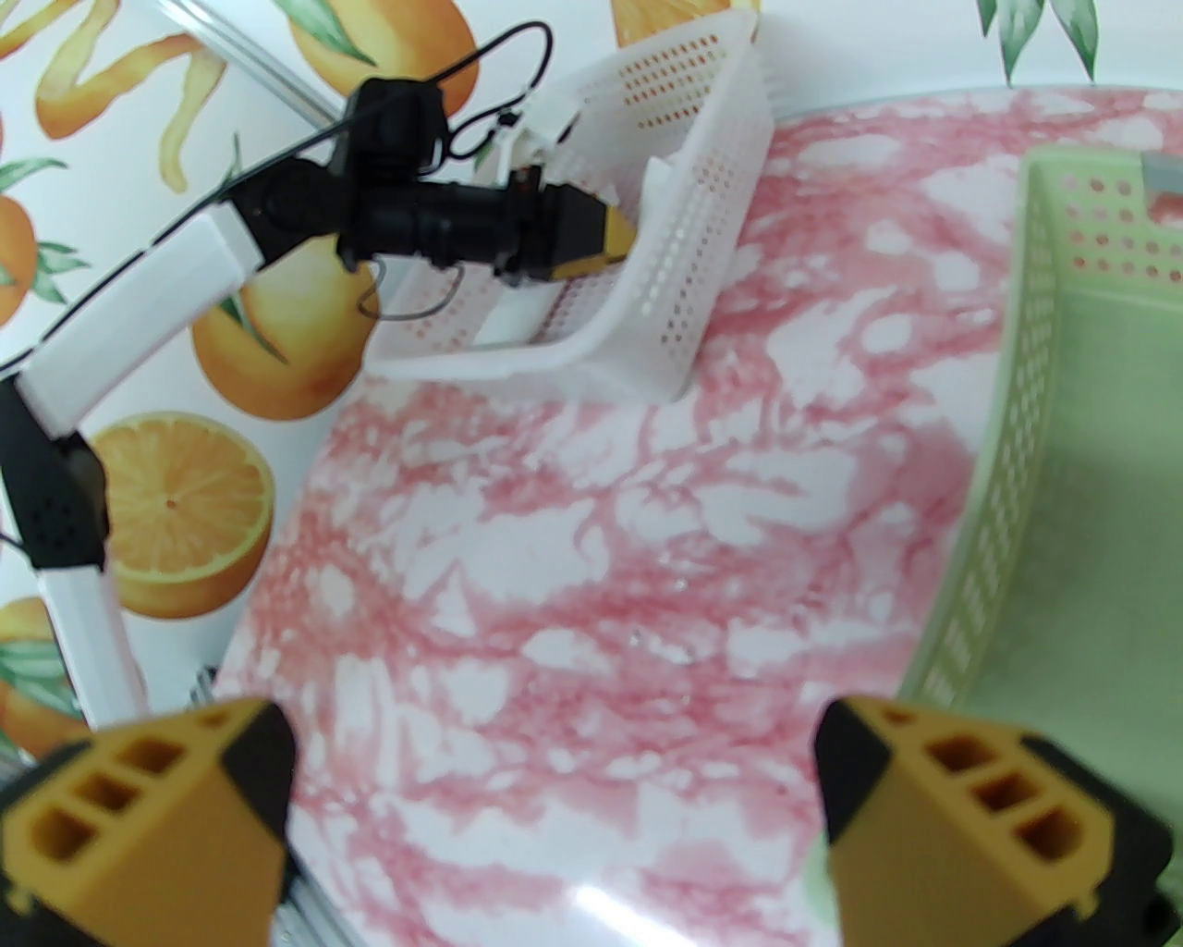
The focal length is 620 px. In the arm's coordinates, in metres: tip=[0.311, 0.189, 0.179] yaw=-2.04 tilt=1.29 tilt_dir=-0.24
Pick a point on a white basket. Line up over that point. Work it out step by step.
White basket: pixel (622, 333)
Going straight down, the gripper lands at: (840, 802)
Error right in the picture ~ -0.026 m
Error up in the picture ~ 0.210 m
Picture right, in the arm's axes = (cos(yaw), sin(yaw)) = (cos(-2.04), sin(-2.04)) = (-0.452, -0.892)
Picture up, in the arm's axes = (-sin(yaw), cos(yaw)) = (0.892, -0.452)
Move = error right * picture right + error up * picture up = -0.026 * (-0.452, -0.892) + 0.210 * (0.892, -0.452) = (0.199, -0.072) m
Goal = tip + move = (0.311, 0.189) + (0.199, -0.072) = (0.510, 0.117) m
Distance to move = sqrt(0.199**2 + (-0.072)**2) = 0.212 m
Lined up before the move (within 0.02 m)? 0.212 >= 0.02, so no
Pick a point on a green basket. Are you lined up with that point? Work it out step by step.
Green basket: pixel (1054, 633)
Going straight down, the gripper lands at: (840, 802)
Error right in the picture ~ 0.104 m
Error up in the picture ~ 0.032 m
Picture right, in the arm's axes = (cos(yaw), sin(yaw)) = (cos(-2.04), sin(-2.04)) = (-0.452, -0.892)
Picture up, in the arm's axes = (-sin(yaw), cos(yaw)) = (0.892, -0.452)
Move = error right * picture right + error up * picture up = 0.104 * (-0.452, -0.892) + 0.032 * (0.892, -0.452) = (-0.018, -0.107) m
Goal = tip + move = (0.311, 0.189) + (-0.018, -0.107) = (0.293, 0.082) m
Distance to move = sqrt((-0.018)**2 + (-0.107)**2) = 0.109 m
Lined up (within 0.02 m)? 0.109 >= 0.02, so no
